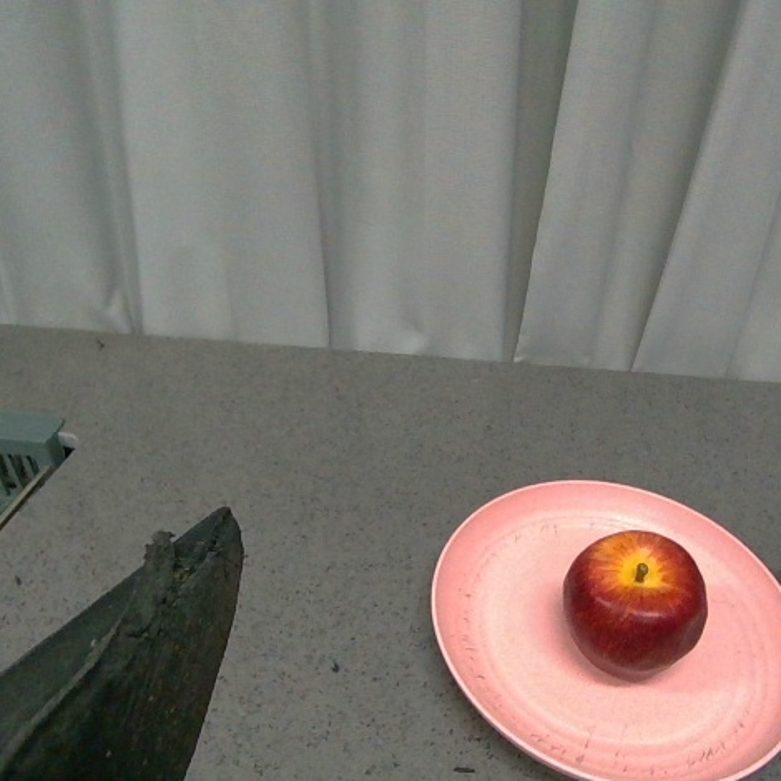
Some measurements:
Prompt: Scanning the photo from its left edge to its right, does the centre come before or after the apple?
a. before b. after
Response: a.

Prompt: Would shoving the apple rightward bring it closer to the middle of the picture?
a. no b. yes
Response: a.

